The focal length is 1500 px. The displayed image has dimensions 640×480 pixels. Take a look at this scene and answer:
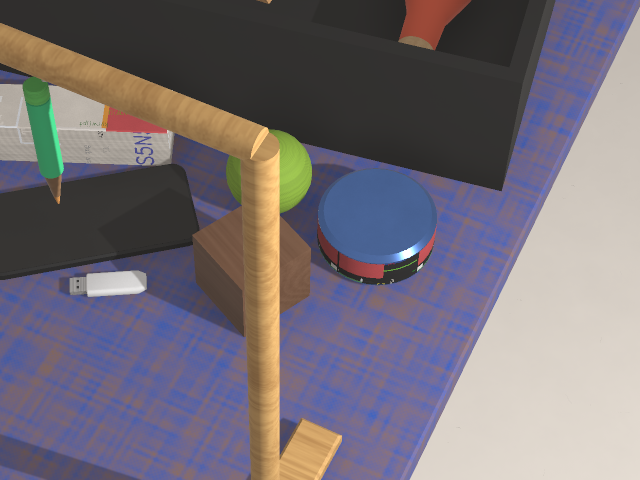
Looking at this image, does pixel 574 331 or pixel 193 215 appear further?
pixel 574 331

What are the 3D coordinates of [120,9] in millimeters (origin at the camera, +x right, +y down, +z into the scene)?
(-144, -167, 1081)

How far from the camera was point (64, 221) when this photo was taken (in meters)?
1.08

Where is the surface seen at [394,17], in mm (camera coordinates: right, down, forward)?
(61, -181, 1218)

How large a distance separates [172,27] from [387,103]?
0.540 ft

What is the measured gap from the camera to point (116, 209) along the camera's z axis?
3.578ft

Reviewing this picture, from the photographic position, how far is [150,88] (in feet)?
2.12

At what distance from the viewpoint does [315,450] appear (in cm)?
97.4

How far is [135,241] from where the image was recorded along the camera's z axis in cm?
107.4

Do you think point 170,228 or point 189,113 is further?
point 170,228

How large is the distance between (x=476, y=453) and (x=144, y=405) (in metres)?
0.74

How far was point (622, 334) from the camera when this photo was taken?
176.8 centimetres

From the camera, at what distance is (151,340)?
103.5cm

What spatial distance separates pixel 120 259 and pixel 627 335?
0.86m

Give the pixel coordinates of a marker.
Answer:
[44,132]

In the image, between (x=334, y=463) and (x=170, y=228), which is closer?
(x=334, y=463)

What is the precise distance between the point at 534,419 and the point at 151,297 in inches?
29.72

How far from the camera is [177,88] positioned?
1133 mm
